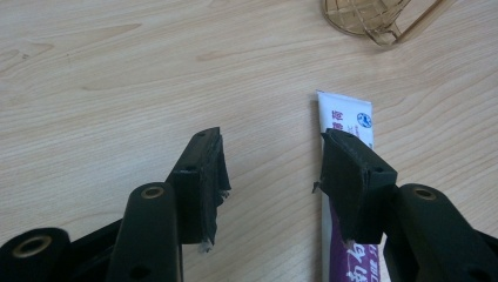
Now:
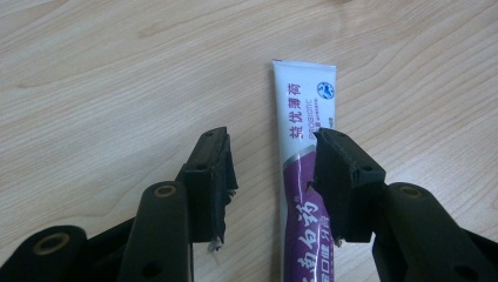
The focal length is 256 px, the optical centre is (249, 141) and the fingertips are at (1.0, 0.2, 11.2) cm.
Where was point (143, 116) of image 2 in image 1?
[194, 126]
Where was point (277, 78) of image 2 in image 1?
[322, 105]
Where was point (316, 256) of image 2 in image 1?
[366, 271]
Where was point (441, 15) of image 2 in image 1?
[458, 72]
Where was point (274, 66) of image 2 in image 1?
[318, 95]
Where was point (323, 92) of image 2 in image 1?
[362, 121]
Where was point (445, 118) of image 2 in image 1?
[472, 158]
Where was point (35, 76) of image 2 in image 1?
[100, 82]
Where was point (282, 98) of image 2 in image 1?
[326, 121]
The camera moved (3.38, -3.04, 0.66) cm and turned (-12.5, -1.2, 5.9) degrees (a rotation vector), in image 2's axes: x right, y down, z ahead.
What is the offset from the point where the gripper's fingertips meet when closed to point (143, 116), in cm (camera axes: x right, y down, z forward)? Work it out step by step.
In image 1: (194, 126)
Lens distortion: small
With the camera's turn undone = (194, 126) rotated by (12.5, 1.2, -5.9) degrees = (194, 74)
Shift in x = 194 - 143 = 51 px
Pixels from centre = 194 - 249 = -55 px
Depth = (focal length * move right - pixels from centre * move ahead) / shift = (256 * 3.38 - (-55) * 0.66) / 51 = (865.28 - (-36.3)) / 51 = 901.58 / 51 = 17.7 cm
Right of the camera = (x - centre x) * depth / focal length = (143 - 249) * 17.7 / 256 = -7.3 cm
Down from the camera = (y - centre y) * depth / focal length = (116 - 141) * 17.7 / 256 = -1.7 cm
From the fingertips = (right, down, depth) - fingertips = (-7.3, -1.7, 17.7) - (1.0, 0.2, 11.2) = (-8.3, -1.9, 6.5) cm
Is that point where the fingertips would close? no
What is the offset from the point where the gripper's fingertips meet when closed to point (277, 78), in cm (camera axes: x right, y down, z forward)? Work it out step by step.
In image 1: (322, 105)
Lens distortion: small
With the camera's turn undone = (322, 105) rotated by (12.5, 1.2, -5.9) degrees = (325, 37)
Shift in x = 325 - 277 = 48 px
Pixels from centre = 325 - 249 = 76 px
Depth = (focal length * move right - pixels from centre * move ahead) / shift = (256 * 3.38 - 76 * 0.66) / 48 = (865.28 - 50.16) / 48 = 815.12 / 48 = 17.0 cm
Right of the camera = (x - centre x) * depth / focal length = (277 - 249) * 17.0 / 256 = 1.9 cm
Down from the camera = (y - centre y) * depth / focal length = (78 - 141) * 17.0 / 256 = -4.2 cm
From the fingertips = (right, down, depth) - fingertips = (1.9, -4.2, 17.0) - (1.0, 0.2, 11.2) = (0.9, -4.4, 5.8) cm
Is that point where the fingertips would close? no
